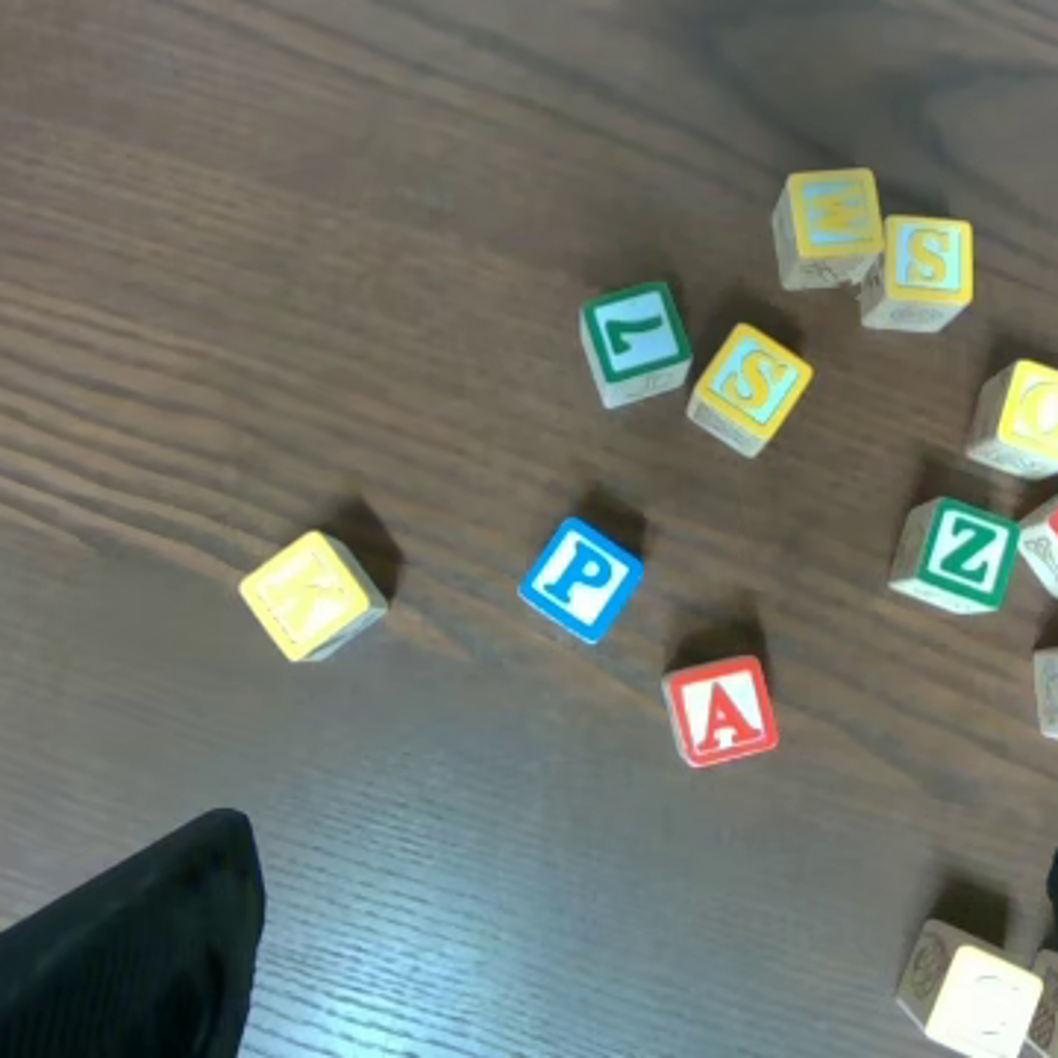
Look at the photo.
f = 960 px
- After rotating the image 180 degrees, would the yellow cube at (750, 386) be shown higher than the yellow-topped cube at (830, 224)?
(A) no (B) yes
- B
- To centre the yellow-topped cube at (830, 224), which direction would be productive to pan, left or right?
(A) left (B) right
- B
